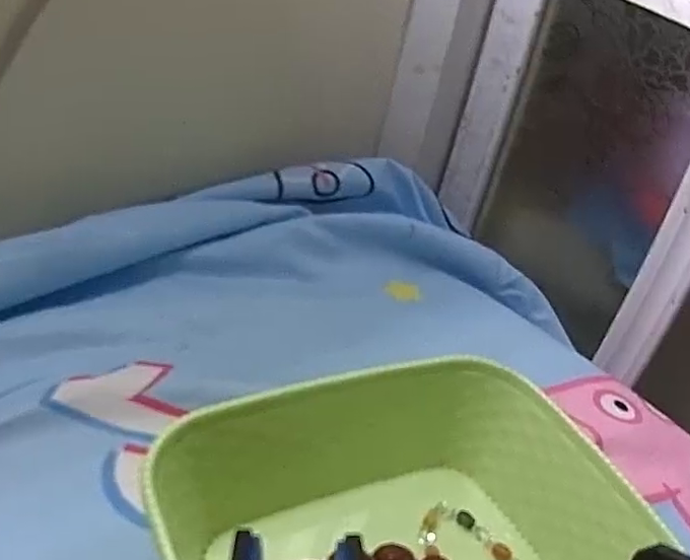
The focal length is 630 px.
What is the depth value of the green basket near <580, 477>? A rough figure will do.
About 9 inches.
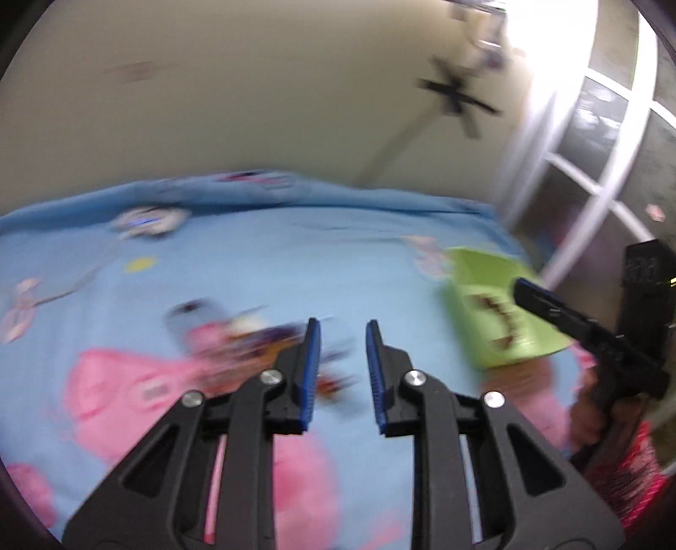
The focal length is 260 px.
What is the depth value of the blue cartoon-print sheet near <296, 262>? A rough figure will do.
About 12 inches.
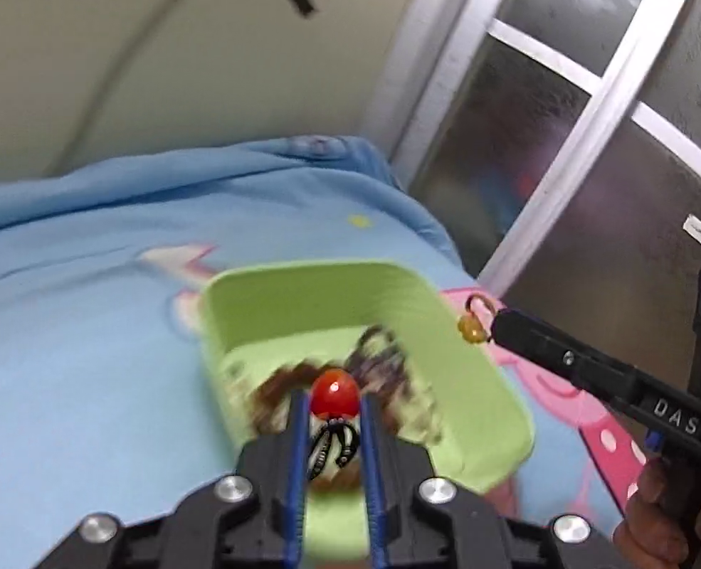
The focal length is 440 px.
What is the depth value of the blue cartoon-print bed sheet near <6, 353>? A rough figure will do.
About 8 inches.
